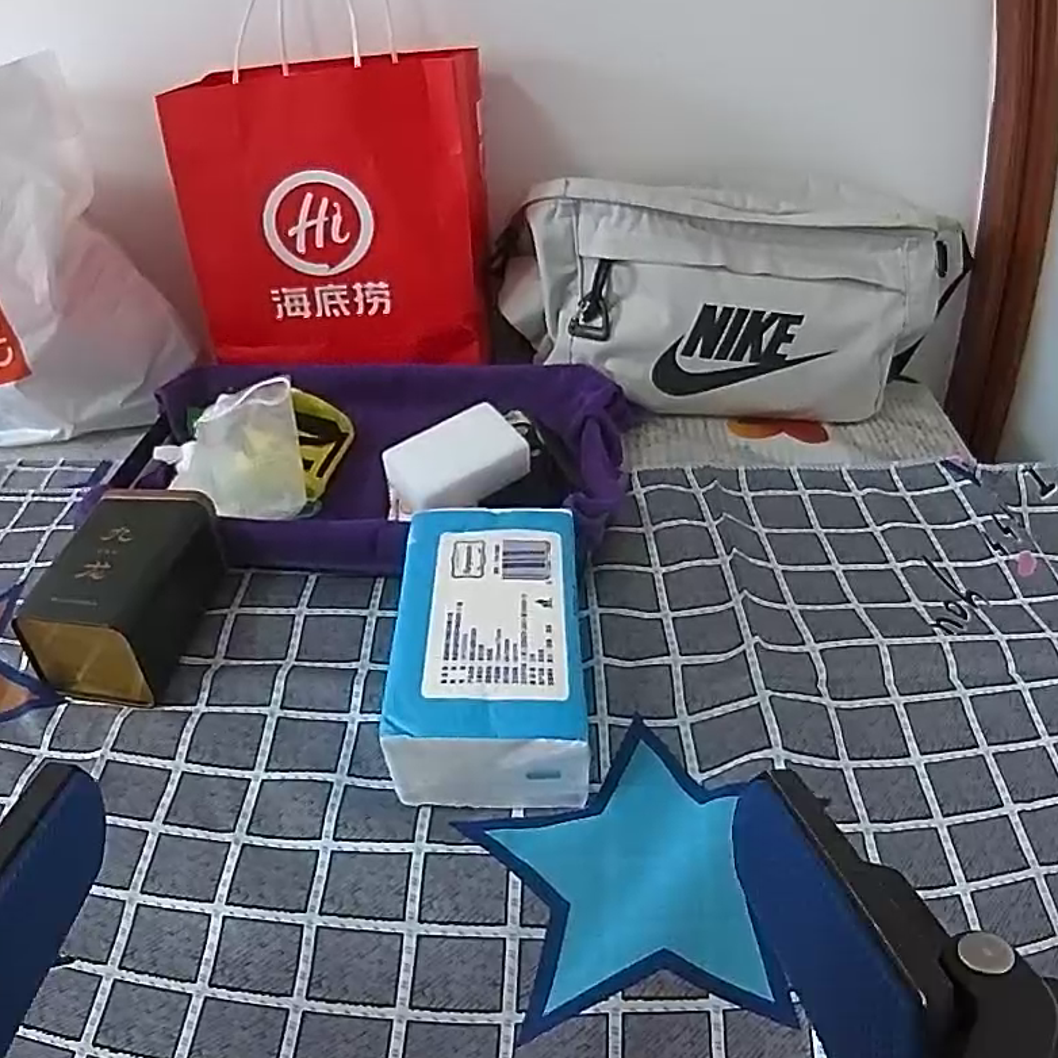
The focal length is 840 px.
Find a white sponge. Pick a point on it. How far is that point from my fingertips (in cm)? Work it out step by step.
Where the fingertips would meet: at (428, 775), depth ≈ 12.9 cm
White sponge: at (474, 451), depth ≈ 51.4 cm
Ahead = object depth − fingertip depth = 51.4 − 12.9 = 38.5 cm
Right of the fingertips ≈ 3.2 cm
Down from the fingertips ≈ -9.5 cm
Straight-line distance = √(ahead² + right² + down²) = √(38.5² + 3.2² + (-9.5)²) = 39.8 cm
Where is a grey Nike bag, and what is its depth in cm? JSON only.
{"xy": [723, 305], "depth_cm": 57.1}
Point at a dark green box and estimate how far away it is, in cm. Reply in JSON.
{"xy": [106, 623], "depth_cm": 40.1}
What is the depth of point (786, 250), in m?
0.56
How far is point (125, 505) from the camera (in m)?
0.48
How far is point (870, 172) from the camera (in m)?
0.62
